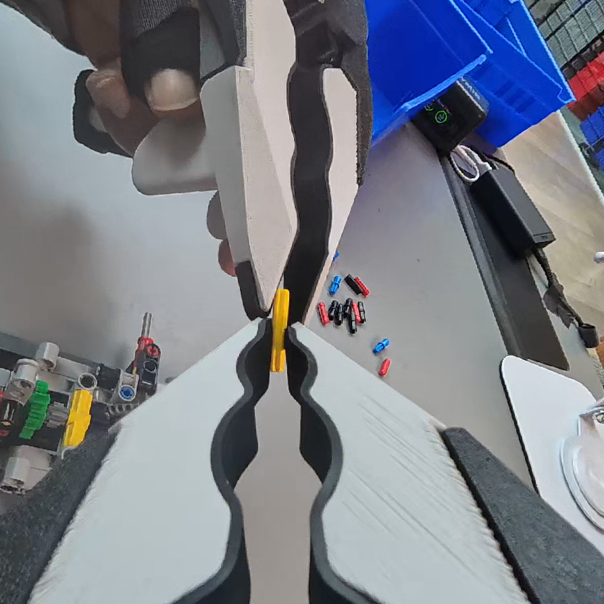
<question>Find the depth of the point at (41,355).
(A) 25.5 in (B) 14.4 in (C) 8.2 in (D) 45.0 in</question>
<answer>(C)</answer>
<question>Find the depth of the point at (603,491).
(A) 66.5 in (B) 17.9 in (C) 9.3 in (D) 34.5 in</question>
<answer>(B)</answer>
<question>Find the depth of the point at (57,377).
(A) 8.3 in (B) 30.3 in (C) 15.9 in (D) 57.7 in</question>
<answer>(A)</answer>
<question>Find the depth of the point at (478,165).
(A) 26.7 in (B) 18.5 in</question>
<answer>(A)</answer>
